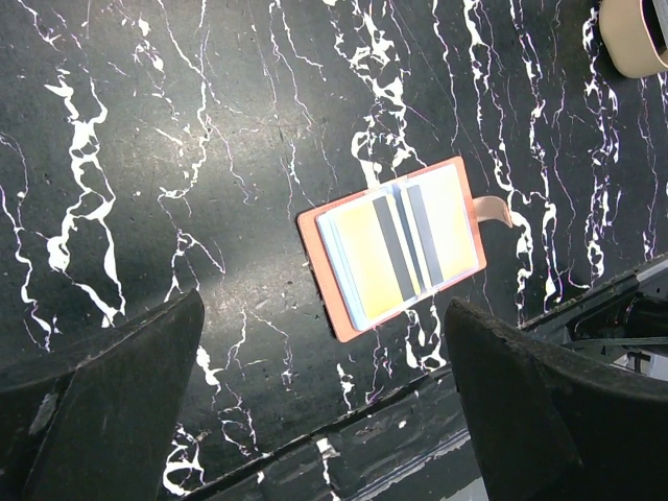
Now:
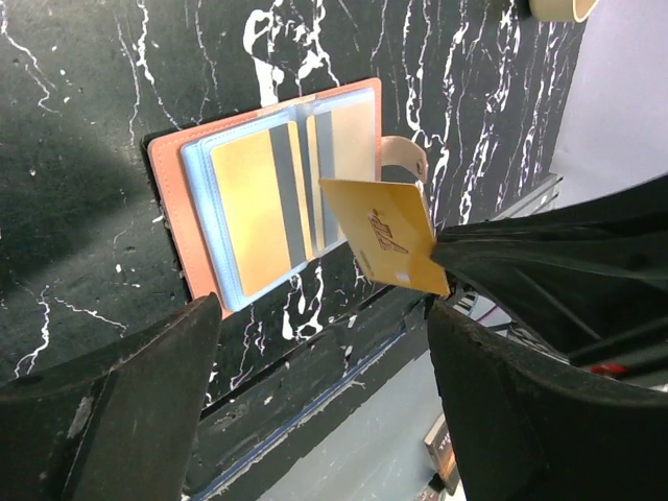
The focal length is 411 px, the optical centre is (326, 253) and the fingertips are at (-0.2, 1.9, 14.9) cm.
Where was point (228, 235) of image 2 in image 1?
[350, 273]
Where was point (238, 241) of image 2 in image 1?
[358, 277]
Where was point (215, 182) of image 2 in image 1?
[339, 237]
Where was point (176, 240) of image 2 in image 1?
[317, 277]
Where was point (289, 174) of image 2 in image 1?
[392, 230]
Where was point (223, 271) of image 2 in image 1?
[349, 299]
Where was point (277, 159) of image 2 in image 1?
[380, 220]
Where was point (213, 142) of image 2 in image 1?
[335, 212]
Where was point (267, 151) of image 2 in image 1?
[373, 215]
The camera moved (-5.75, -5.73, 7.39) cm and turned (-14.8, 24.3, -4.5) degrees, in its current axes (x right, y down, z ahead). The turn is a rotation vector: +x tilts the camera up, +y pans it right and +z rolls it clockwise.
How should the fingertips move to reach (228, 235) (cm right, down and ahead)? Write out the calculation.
Match in image 1: (350, 273)
Lens distortion: small
Without the rotation = (350, 273) rotated by (14.8, -24.3, 4.5) degrees = (169, 156)
Disparity in y = 156 − 235 = -79 px
Pixels from centre = 156 − 253 = -97 px
Depth = (focal length × move down − pixels from centre × move ahead) ÷ disparity = (411 × (-5.73) − (-97) × 7.39) ÷ (-79) = (-2355.03 − (-716.83)) ÷ (-79) = -1638.2 ÷ (-79) = 20.7 cm
Right of the camera = (x − centre x) × depth ÷ focal length = (228 − 326) × 20.7 ÷ 411 = -4.9 cm
Down from the camera = (y − centre y) × depth ÷ focal length = (235 − 253) × 20.7 ÷ 411 = -0.9 cm
From the fingertips = (right, down, depth) − fingertips = (-4.9, -0.9, 20.7) − (-0.2, 1.9, 14.9) = (-4.7, -2.8, 5.8) cm
Is that point where the fingertips would close? no
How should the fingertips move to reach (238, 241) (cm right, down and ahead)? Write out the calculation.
Match in image 1: (358, 277)
Lens distortion: small
Without the rotation = (358, 277) rotated by (14.8, -24.3, 4.5) degrees = (178, 162)
Disparity in y = 162 − 241 = -79 px
Pixels from centre = 162 − 253 = -91 px
Depth = (focal length × move down − pixels from centre × move ahead) ÷ disparity = (411 × (-5.73) − (-91) × 7.39) ÷ (-79) = (-2355.03 − (-672.49)) ÷ (-79) = -1682.54 ÷ (-79) = 21.3 cm
Right of the camera = (x − centre x) × depth ÷ focal length = (238 − 326) × 21.3 ÷ 411 = -4.6 cm
Down from the camera = (y − centre y) × depth ÷ focal length = (241 − 253) × 21.3 ÷ 411 = -0.6 cm
From the fingertips = (right, down, depth) − fingertips = (-4.6, -0.6, 21.3) − (-0.2, 1.9, 14.9) = (-4.4, -2.5, 6.4) cm
Is that point where the fingertips would close? no
